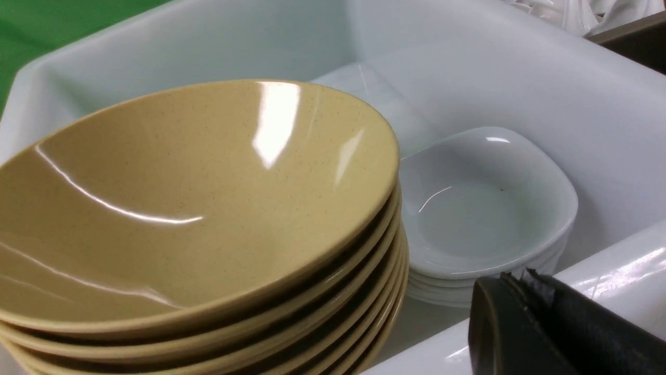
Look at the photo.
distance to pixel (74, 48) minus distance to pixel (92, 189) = 22.2 cm.
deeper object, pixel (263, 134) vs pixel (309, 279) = Pixel (263, 134).
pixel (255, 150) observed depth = 33.7 cm.
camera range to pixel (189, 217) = 32.9 cm.
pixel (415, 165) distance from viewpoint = 37.5 cm.
